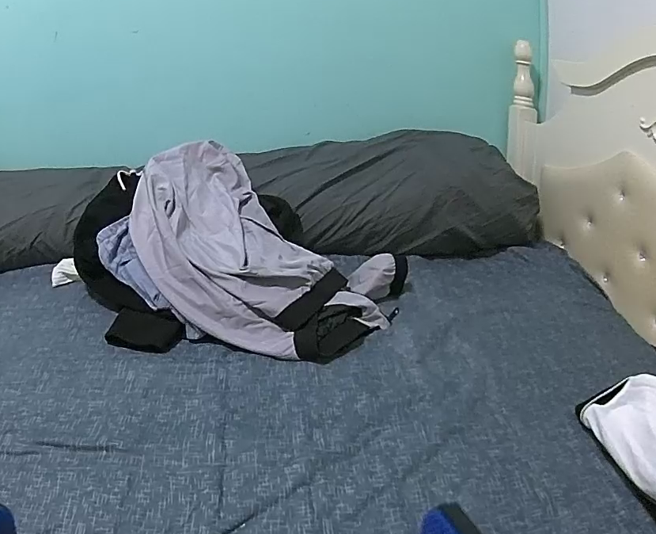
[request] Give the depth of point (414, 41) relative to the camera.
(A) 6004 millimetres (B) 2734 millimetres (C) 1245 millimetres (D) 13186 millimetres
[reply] C
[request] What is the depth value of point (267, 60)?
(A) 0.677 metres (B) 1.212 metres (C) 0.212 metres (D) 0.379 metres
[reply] B
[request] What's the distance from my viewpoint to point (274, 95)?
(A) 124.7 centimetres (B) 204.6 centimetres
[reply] A
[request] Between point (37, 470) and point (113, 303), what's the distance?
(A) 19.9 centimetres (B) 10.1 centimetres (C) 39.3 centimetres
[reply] C
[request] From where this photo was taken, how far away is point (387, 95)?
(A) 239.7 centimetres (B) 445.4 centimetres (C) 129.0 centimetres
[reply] C
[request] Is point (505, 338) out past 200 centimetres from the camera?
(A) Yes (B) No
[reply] B
